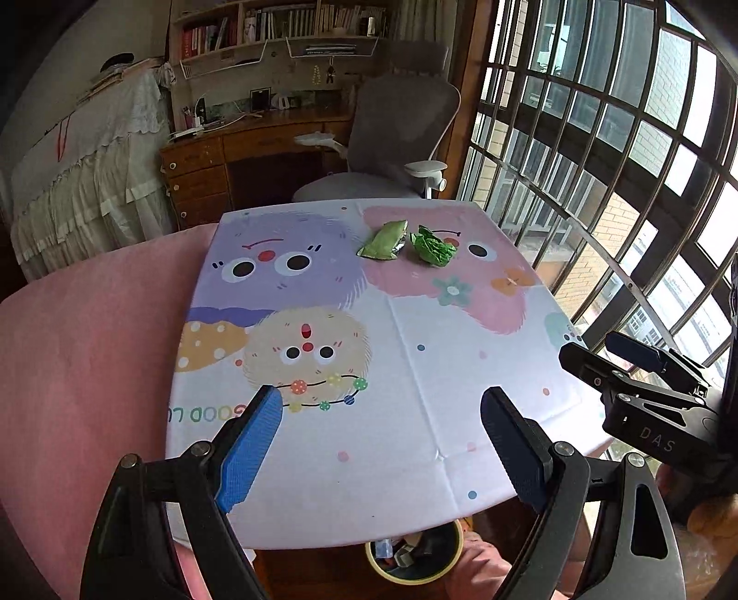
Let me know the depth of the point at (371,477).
It's about 11.3 in away.
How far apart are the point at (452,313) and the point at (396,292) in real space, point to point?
I get 3.9 in.
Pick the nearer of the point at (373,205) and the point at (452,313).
The point at (452,313) is closer.
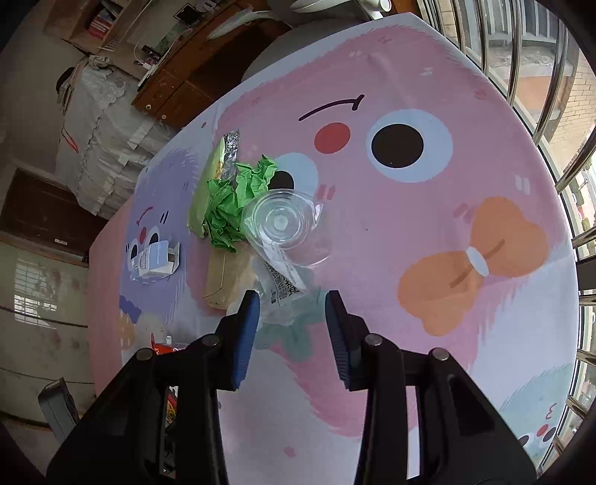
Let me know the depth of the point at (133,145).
It's about 44.5 in away.
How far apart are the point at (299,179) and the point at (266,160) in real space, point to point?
I get 1.3 in.
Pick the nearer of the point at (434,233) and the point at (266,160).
The point at (434,233) is closer.
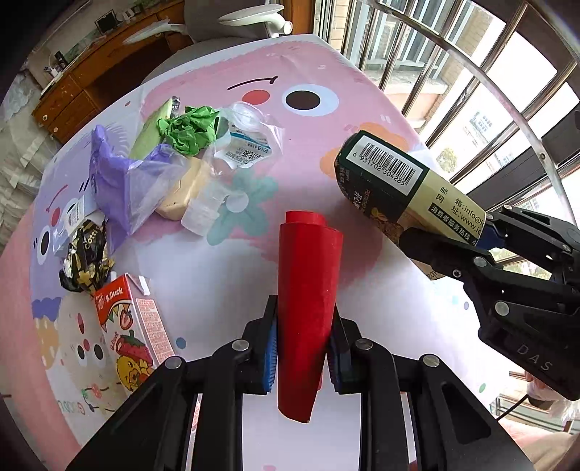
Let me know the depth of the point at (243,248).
It's about 6.5 in away.
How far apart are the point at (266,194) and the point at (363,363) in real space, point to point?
I get 5.7 in.
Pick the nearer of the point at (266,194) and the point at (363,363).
The point at (363,363) is closer.
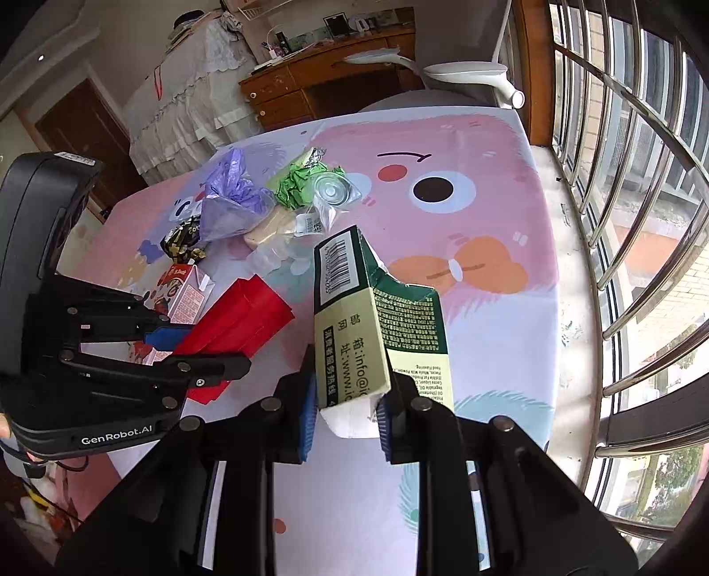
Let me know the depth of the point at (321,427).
It's about 6.3 in away.
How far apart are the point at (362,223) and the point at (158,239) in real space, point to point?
I get 15.6 in.
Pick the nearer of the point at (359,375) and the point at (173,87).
The point at (359,375) is closer.
